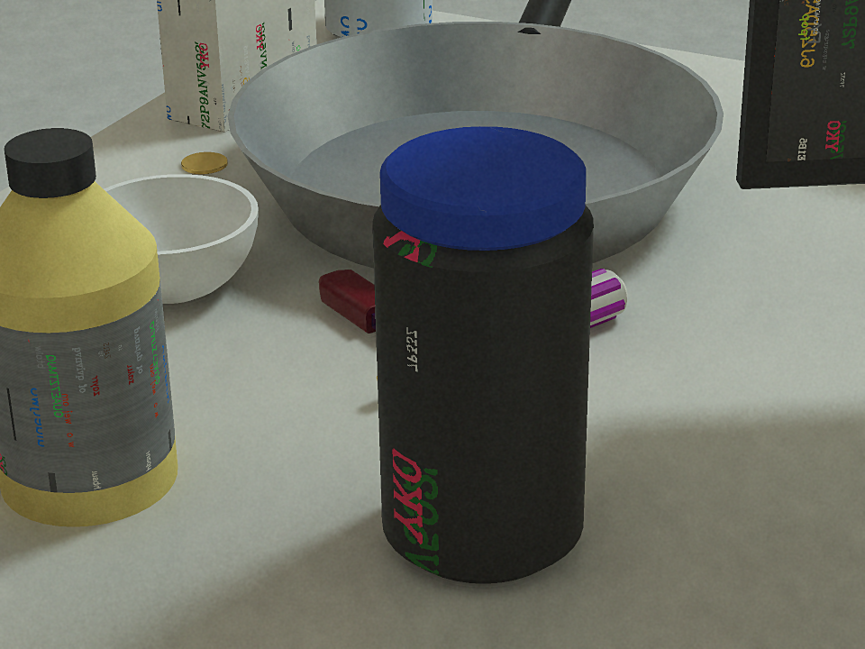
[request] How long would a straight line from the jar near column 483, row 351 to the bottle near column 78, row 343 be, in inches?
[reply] about 5.8 inches
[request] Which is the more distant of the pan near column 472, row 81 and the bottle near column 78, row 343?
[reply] the pan
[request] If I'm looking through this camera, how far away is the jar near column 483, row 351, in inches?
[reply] about 23.0 inches
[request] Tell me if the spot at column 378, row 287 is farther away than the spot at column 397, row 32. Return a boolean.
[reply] false
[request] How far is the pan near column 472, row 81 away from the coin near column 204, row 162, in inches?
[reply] about 6.1 inches
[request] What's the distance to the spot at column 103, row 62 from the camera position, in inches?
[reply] about 140.7 inches
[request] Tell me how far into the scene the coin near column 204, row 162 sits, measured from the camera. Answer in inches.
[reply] about 37.2 inches
